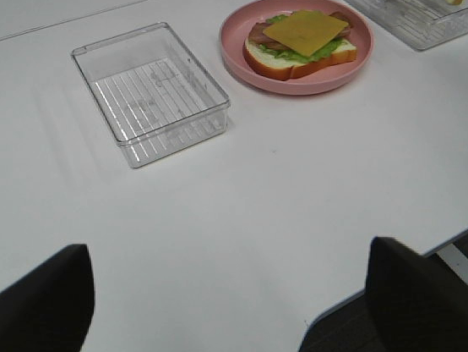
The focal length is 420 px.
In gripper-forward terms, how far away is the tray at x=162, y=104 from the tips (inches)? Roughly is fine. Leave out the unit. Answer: 17
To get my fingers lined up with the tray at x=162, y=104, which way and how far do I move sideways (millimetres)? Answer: left by 77
